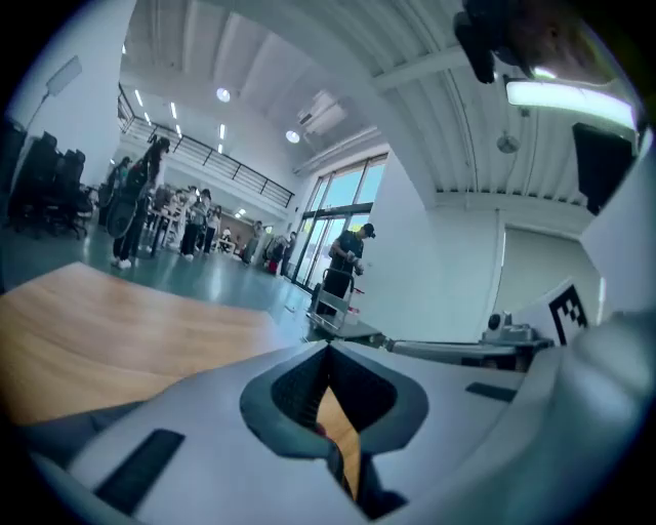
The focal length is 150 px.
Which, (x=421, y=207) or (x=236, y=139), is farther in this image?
(x=236, y=139)

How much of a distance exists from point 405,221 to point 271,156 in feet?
18.873

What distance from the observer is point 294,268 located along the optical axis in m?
5.410

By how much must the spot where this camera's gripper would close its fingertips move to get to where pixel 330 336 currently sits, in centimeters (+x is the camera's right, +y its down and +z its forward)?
(3.1, 89.0, 181.7)

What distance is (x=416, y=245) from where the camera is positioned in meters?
2.352

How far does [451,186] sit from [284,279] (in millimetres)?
4976

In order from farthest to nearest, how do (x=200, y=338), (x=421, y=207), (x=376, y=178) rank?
(x=376, y=178), (x=421, y=207), (x=200, y=338)

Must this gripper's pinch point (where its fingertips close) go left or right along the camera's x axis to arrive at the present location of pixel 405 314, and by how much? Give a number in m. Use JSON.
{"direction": "right", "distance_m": 1.185}

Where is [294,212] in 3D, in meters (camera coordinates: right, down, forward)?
(-1.362, -2.183, 6.137)

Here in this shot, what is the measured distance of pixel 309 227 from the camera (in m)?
5.511

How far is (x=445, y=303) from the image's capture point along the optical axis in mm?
1797

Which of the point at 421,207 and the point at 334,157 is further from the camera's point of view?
the point at 334,157

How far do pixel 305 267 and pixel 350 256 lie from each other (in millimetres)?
3013

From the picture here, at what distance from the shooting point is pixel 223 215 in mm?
5436

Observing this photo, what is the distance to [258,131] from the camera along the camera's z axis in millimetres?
4519

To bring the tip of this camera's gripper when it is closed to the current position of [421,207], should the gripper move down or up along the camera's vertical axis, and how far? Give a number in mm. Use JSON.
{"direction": "up", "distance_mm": 1089}

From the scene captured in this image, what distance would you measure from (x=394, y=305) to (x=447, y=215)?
169.8 cm

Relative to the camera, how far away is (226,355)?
38.7cm

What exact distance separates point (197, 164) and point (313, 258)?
5.223m

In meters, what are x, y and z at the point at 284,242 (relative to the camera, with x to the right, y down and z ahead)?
(-1.541, -0.817, 5.370)

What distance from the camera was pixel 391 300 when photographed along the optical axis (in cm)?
240.4

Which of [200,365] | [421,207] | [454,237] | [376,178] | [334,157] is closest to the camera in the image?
[200,365]

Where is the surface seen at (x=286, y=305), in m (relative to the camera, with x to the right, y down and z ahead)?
(-0.751, 0.728, 2.724)

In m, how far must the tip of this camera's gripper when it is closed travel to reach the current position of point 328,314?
2.226

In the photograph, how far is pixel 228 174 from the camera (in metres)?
4.557

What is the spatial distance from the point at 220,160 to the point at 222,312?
6346mm
